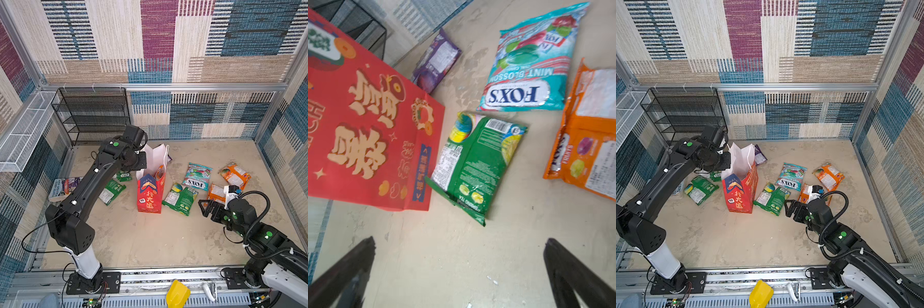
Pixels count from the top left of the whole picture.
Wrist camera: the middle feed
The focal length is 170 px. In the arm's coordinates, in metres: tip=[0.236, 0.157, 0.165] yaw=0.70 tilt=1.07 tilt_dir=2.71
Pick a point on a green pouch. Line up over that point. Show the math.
Green pouch: pixel (476, 165)
Where the gripper would land: (536, 244)
Offset right in the picture ≈ -0.055 m
Offset up in the picture ≈ 0.097 m
Picture right, in the arm's axes = (cos(yaw), sin(yaw)) = (cos(0.70), sin(0.70)) = (0.765, 0.644)
Picture up, in the arm's axes = (-sin(yaw), cos(yaw)) = (-0.644, 0.765)
Move = offset right * picture right + offset up * picture up = -0.055 * (0.765, 0.644) + 0.097 * (-0.644, 0.765) = (-0.105, 0.039) m
Target = tip + move = (0.236, 0.157) + (-0.105, 0.039) = (0.131, 0.196) m
Length of the move = sqrt((-0.105)^2 + 0.039^2) = 0.112 m
Lined up before moving (within 0.02 m)? 0.112 >= 0.02, so no
